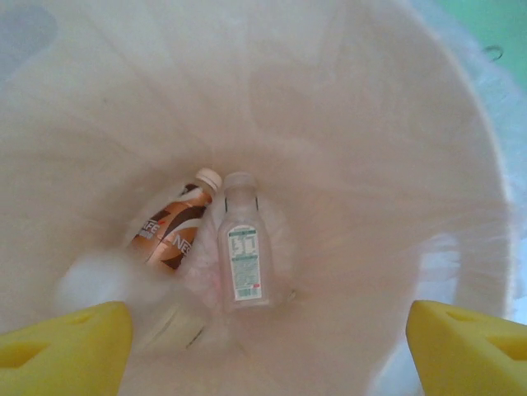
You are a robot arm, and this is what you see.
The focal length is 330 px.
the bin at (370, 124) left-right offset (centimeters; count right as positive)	+6.5
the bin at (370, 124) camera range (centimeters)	20.5
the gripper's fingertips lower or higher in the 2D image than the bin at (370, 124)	lower
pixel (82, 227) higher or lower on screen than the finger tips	higher
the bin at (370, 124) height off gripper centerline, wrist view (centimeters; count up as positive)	+2.5
